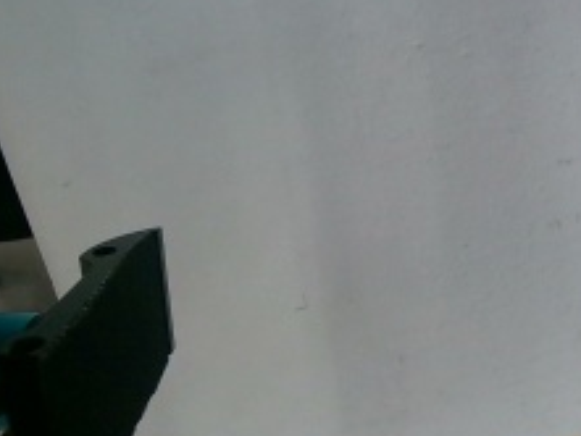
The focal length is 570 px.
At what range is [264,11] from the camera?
8.51 inches

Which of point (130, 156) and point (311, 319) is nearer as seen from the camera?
point (130, 156)

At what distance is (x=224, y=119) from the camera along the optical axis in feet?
0.745

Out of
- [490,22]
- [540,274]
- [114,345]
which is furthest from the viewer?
[540,274]

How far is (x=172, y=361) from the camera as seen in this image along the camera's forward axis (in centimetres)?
25.6

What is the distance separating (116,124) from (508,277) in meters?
0.177

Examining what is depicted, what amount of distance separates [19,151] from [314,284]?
0.424 feet

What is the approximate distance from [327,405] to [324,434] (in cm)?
1.6

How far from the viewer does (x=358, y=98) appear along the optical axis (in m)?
0.225

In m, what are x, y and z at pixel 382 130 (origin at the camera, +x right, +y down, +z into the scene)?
(0.037, -0.036, 0.229)

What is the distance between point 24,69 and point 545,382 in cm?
26.2

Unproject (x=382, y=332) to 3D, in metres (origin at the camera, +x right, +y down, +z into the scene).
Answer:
(0.042, 0.051, 0.254)

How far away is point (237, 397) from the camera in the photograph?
0.860ft

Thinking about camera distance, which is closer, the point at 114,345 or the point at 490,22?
the point at 114,345

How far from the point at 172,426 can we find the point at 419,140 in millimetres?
170

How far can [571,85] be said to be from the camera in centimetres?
22.5

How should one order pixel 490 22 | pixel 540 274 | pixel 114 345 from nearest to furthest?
1. pixel 114 345
2. pixel 490 22
3. pixel 540 274

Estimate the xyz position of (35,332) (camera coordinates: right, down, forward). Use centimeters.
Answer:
(-3.2, 1.5, 7.5)

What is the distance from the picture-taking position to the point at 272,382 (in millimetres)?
260

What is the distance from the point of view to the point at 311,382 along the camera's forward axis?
26.1cm

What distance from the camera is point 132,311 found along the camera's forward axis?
3.76 inches

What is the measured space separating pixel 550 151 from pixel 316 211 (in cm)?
10.1

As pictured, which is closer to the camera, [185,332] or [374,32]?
[374,32]
